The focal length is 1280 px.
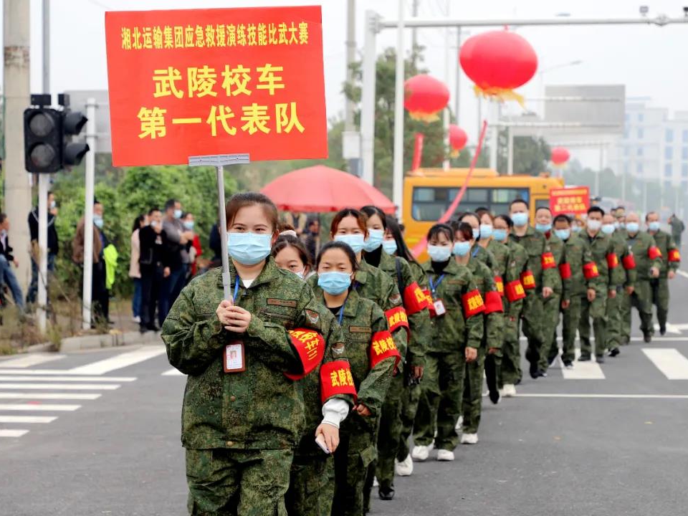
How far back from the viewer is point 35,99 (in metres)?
16.3

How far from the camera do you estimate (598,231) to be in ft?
53.7

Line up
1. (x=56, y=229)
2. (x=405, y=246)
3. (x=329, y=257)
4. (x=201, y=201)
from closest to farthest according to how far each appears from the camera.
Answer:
(x=329, y=257)
(x=405, y=246)
(x=56, y=229)
(x=201, y=201)

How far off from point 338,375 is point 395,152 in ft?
72.0

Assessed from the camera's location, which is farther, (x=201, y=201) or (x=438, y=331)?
(x=201, y=201)

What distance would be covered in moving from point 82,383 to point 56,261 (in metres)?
7.70

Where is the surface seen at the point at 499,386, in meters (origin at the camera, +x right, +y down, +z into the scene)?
(1.56, 1.29, 12.92)

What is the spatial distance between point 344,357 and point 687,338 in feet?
47.3

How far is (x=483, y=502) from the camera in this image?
7.92m

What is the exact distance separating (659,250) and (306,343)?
1510 centimetres

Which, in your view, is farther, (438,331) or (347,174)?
(347,174)

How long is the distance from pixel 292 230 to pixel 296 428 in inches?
121

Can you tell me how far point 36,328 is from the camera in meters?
16.7

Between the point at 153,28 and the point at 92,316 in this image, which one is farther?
the point at 92,316

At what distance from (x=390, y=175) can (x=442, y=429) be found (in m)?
29.0

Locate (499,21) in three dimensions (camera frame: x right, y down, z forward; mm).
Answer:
(2704, -4127, 22365)

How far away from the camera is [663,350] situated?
1714 cm

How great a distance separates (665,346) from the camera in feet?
57.8

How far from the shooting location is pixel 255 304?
15.7 feet

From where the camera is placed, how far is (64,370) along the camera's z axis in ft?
46.8

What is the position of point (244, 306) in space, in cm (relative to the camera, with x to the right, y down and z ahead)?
(-37, 18, 479)

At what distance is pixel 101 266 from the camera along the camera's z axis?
59.7 feet

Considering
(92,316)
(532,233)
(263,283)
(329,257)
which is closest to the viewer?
(263,283)
